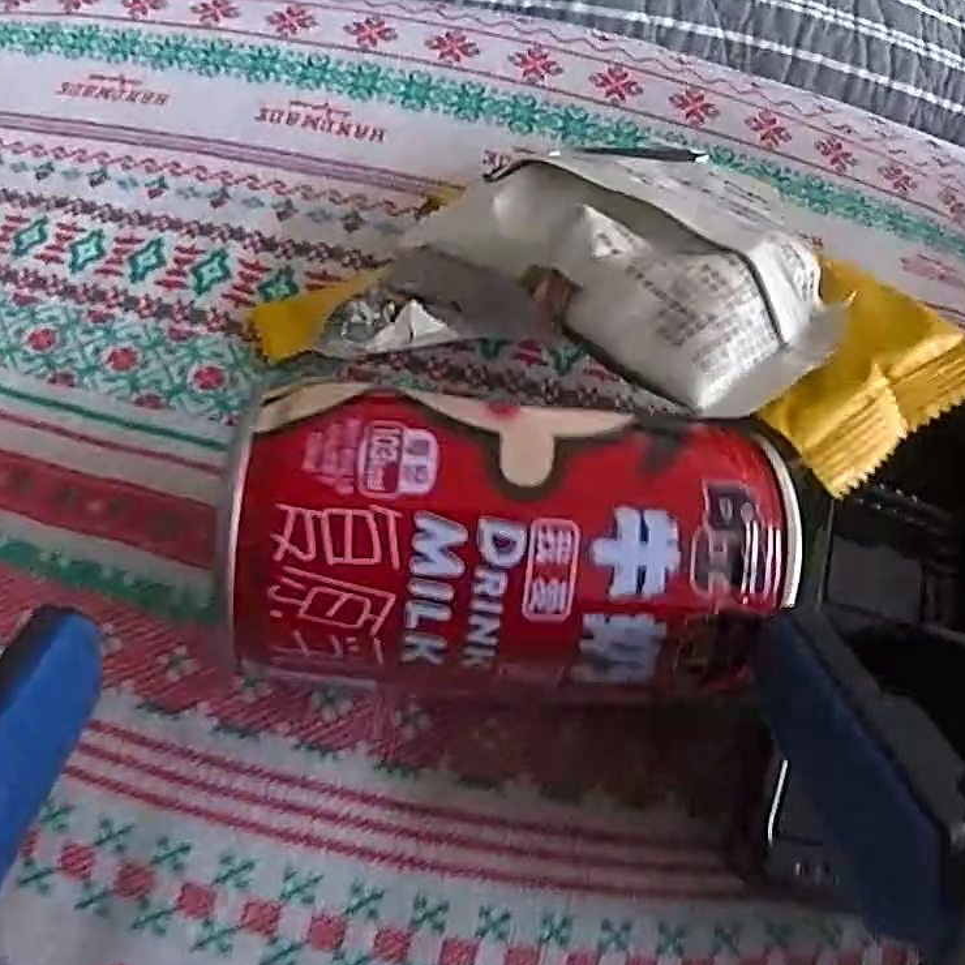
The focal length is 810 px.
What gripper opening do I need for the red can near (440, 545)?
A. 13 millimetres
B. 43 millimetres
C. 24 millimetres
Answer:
B. 43 millimetres
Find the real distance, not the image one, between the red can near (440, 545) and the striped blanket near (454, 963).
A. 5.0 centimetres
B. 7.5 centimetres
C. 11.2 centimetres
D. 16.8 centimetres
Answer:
B. 7.5 centimetres
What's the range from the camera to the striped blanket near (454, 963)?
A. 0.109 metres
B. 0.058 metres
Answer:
A. 0.109 metres
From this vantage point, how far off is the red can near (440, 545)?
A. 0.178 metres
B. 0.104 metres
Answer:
B. 0.104 metres
